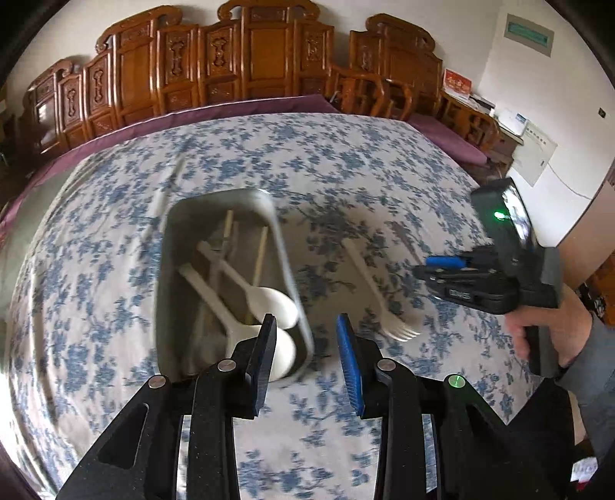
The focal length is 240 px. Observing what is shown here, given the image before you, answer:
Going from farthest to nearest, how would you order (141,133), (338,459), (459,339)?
(141,133) > (459,339) > (338,459)

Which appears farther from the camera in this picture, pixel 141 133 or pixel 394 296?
pixel 141 133

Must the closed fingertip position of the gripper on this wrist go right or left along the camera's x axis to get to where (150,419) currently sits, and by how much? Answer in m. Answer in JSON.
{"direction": "left", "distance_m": 0.048}

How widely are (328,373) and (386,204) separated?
271mm

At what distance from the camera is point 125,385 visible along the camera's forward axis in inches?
6.30

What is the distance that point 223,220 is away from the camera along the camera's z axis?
0.27 metres

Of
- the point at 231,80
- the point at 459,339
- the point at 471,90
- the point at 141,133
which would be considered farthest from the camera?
the point at 471,90

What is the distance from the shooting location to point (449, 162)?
52.1 cm

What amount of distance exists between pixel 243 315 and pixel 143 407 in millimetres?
170

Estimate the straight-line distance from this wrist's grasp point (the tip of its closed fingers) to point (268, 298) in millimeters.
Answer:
95

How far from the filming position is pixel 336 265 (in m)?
0.28

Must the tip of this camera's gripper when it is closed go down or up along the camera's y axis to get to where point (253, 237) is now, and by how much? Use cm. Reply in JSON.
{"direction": "up", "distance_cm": 6.5}

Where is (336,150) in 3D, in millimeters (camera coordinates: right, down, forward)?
(60, -230, 447)

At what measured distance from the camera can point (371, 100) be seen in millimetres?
739

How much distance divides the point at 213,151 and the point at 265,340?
43.4 centimetres

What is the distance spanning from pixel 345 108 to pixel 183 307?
1056 millimetres

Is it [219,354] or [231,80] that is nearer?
[219,354]

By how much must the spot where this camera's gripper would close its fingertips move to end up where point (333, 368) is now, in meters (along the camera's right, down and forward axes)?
(0.025, 0.064, 0.074)

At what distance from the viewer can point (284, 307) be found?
0.20 m

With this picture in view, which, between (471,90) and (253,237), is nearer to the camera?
(253,237)

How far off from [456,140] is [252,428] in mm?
1365

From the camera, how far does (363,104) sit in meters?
0.77

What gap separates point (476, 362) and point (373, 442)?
0.16 m

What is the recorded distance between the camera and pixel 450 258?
246 millimetres

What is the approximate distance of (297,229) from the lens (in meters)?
0.30

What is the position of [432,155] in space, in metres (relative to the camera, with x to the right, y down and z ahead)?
(0.335, -0.283, 0.520)

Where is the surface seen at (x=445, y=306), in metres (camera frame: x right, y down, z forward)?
(0.171, 0.056, 0.254)
